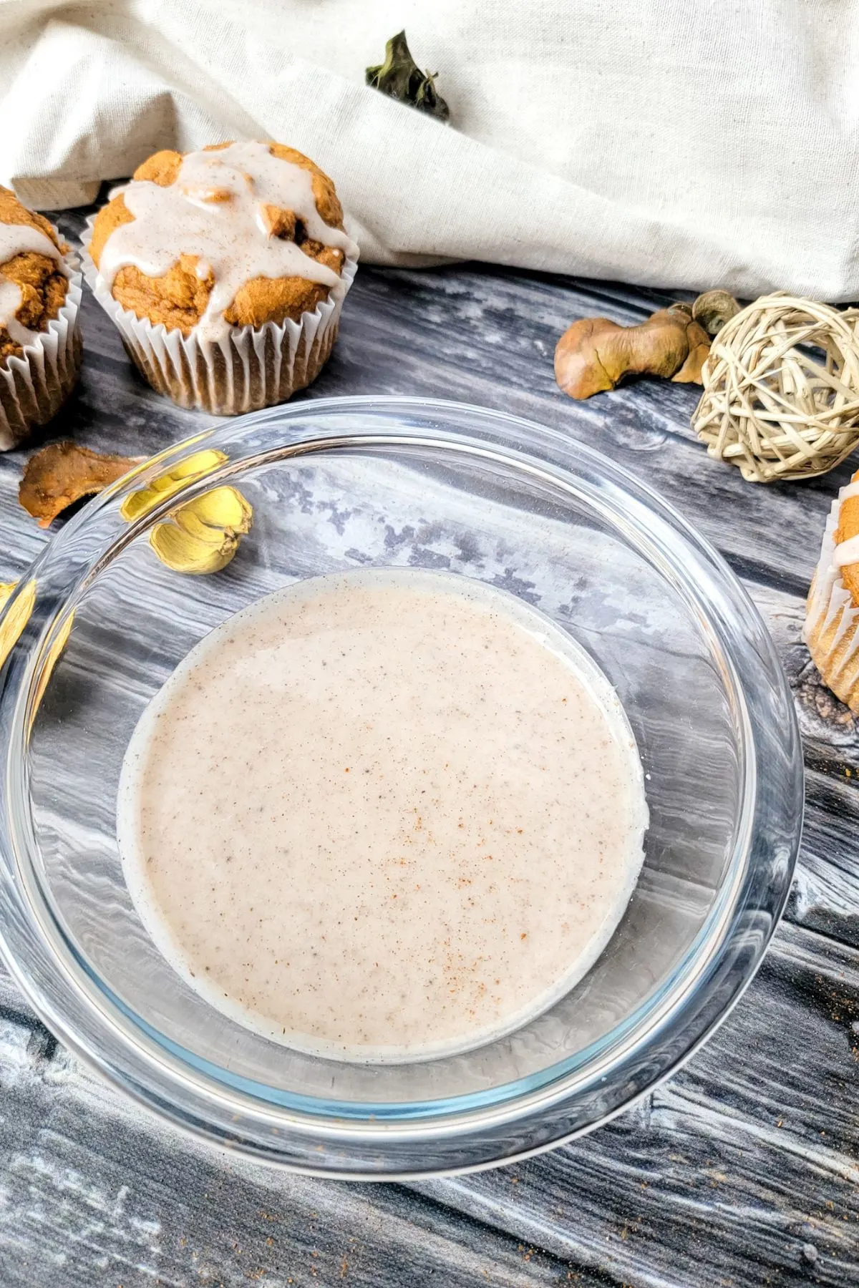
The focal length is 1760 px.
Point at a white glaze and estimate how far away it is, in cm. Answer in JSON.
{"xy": [384, 813], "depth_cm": 43.0}
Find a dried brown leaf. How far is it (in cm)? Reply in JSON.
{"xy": [67, 478], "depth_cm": 49.0}
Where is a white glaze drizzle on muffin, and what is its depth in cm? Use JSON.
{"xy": [222, 227], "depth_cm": 48.5}
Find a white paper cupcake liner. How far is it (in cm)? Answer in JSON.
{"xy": [228, 357], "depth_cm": 49.4}
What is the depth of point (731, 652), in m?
0.424
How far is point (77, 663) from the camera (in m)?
0.429
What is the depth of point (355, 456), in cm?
45.6
